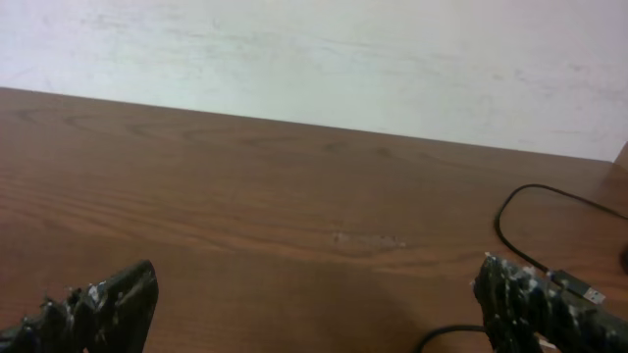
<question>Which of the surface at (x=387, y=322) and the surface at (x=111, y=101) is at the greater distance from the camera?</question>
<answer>the surface at (x=111, y=101)</answer>
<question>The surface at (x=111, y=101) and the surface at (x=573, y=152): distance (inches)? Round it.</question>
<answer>36 in</answer>
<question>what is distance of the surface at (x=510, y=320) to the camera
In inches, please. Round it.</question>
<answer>3 in</answer>
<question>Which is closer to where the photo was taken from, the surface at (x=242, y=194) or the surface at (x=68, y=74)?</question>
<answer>the surface at (x=242, y=194)</answer>
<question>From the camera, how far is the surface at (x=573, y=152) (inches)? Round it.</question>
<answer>24 in</answer>
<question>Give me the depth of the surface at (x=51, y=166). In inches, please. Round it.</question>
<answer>16 in</answer>
